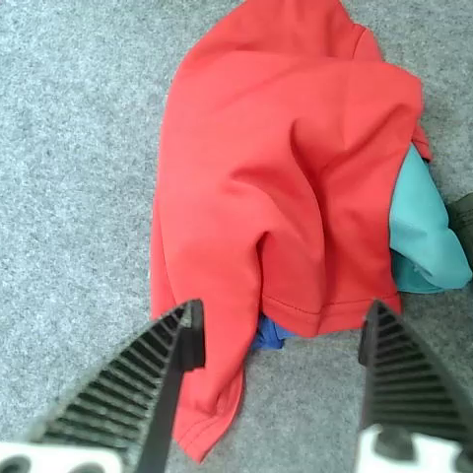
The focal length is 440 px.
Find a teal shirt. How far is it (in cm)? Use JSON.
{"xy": [418, 227], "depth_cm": 23.5}
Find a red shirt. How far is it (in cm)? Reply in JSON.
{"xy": [281, 168], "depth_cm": 22.3}
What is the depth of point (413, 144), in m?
0.257
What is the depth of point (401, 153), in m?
0.240
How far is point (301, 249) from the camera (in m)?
0.224
